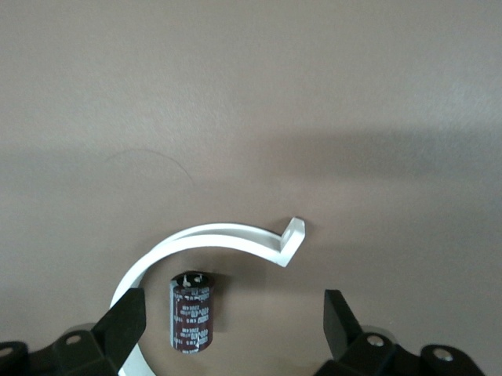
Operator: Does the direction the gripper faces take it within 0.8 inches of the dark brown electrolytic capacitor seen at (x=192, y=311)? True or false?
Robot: false
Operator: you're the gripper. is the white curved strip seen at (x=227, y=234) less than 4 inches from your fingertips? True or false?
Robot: true
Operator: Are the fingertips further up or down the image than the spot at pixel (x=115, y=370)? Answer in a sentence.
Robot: The fingertips are further up in the image.
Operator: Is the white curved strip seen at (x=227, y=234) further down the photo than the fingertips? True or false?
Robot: False.
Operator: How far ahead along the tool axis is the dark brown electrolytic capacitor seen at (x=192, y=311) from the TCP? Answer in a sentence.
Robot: Along where the gripper points, the separation between its tips and the dark brown electrolytic capacitor seen at (x=192, y=311) is 1.3 inches.
